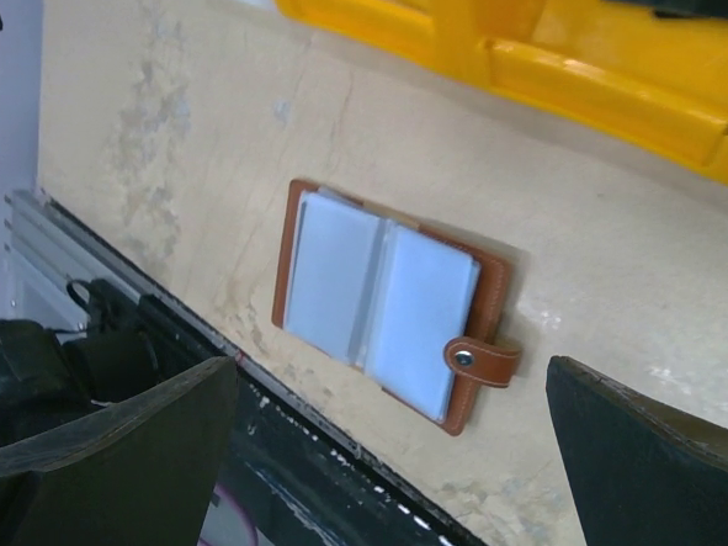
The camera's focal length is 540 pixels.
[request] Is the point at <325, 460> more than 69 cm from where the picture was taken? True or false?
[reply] False
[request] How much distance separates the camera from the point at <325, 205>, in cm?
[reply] Roughly 32.4 cm from the viewpoint.
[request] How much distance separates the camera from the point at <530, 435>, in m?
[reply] The depth is 0.274 m.
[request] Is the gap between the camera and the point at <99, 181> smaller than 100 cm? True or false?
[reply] True
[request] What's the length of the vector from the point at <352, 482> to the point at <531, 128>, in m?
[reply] Around 0.250 m.
